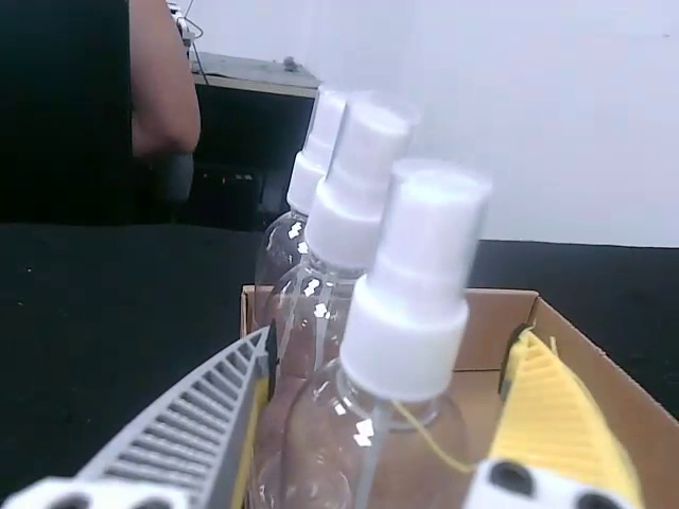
Question: Identify whichever of the spot at (259, 86) and the spot at (526, 191) lies farther from the camera.
Answer: That's the spot at (259, 86).

Question: Which one is closer to the lens, the spot at (231, 158) or the spot at (494, 38), in this image?
Answer: The closer one is the spot at (494, 38).

Question: Estimate depth: the spot at (506, 57). (Unit: mm)
Answer: Close to 1131 millimeters.

Question: Is the separation between the spot at (183, 308) and the camera under 570 millimeters?
Answer: yep

Question: Range to the spot at (494, 130)? (Unit: mm)
Answer: About 1169 millimeters from the camera.

Question: Checking: how far is the spot at (494, 130) from the spot at (231, 158)? (Unit: mm)
Answer: It comes to 987 millimeters.

